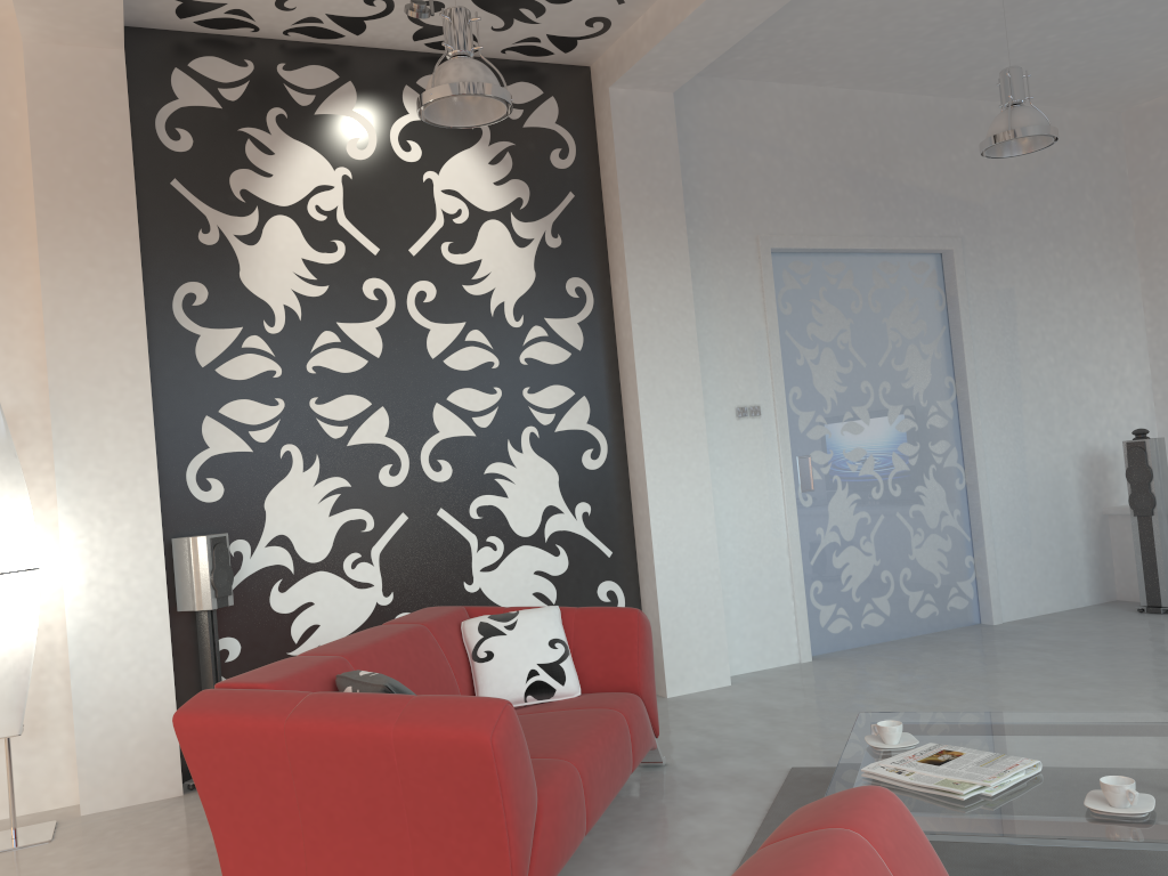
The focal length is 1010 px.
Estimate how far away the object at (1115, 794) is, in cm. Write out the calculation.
Edge pixels: (1086, 795), (1155, 804)
Physical size ≈ 17.2 cm
Size in the image = √((1155 − 1086)² + (804 − 795)²) = 70 px
Depth = focal length × physical size / size in the image = 1010 × 17.2 / 70 = 248.2 cm
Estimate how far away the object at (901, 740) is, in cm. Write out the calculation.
Edge pixels: (864, 740), (918, 740)
Physical size ≈ 16.9 cm
Size in the image = 918 − 864 = 54 px
Depth = focal length × physical size / size in the image = 1010 × 16.9 / 54 = 316.1 cm
